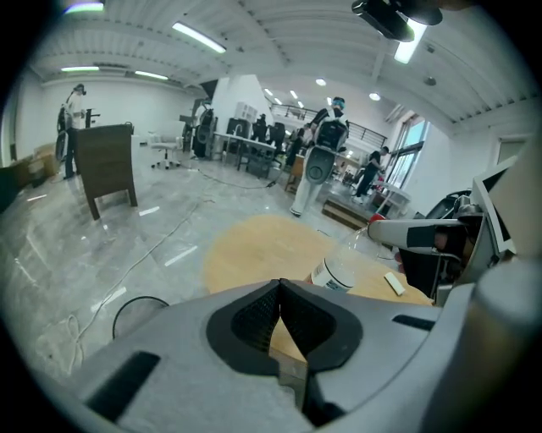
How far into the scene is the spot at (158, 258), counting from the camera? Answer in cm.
61.6 centimeters from the camera.
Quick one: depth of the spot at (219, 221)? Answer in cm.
113.8 centimeters.
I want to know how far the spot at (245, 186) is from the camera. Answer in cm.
Maybe 211.5 centimeters.
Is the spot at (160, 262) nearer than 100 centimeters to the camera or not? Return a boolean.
true
